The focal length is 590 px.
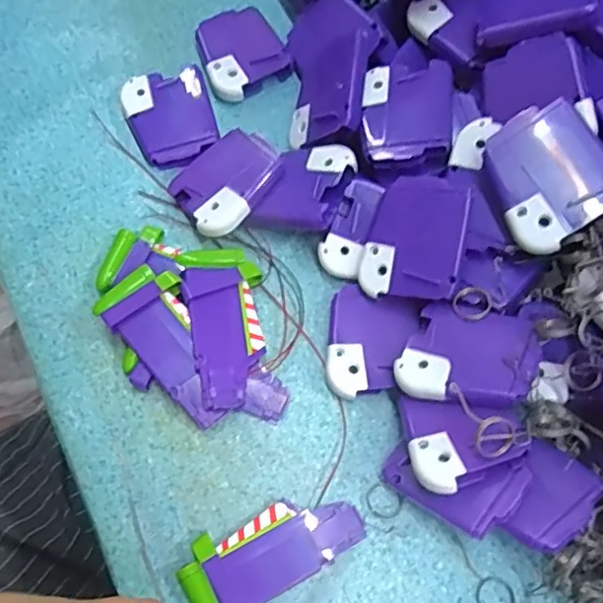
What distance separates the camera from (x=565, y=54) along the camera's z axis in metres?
0.312

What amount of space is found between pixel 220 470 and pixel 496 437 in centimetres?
13.6

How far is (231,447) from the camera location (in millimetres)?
303

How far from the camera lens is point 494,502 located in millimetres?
262

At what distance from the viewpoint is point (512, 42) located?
0.324 metres

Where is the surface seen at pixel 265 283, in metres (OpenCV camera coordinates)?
(-0.021, -0.009, 0.339)

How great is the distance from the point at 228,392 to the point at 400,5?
245 millimetres

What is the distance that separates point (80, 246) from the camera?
346mm

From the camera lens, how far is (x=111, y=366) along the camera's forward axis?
31.8 centimetres

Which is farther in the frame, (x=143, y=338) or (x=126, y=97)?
(x=126, y=97)

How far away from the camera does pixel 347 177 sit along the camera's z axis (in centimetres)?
33.1

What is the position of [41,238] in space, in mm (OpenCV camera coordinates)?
(-153, -36, 349)

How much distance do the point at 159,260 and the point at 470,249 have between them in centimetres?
16.8

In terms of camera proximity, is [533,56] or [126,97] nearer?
[533,56]

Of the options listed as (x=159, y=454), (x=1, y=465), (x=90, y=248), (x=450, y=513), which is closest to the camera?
(x=450, y=513)

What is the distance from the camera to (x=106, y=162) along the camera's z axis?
370mm

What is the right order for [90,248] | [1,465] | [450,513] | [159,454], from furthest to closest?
[1,465] > [90,248] > [159,454] > [450,513]

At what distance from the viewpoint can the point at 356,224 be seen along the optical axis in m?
0.328

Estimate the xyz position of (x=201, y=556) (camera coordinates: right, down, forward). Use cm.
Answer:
(-4.8, 12.2, 27.1)

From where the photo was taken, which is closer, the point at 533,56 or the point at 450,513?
the point at 450,513

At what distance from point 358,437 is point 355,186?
13.4cm

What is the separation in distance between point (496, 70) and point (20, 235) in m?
0.279

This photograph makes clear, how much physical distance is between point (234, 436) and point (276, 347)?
5.4 cm
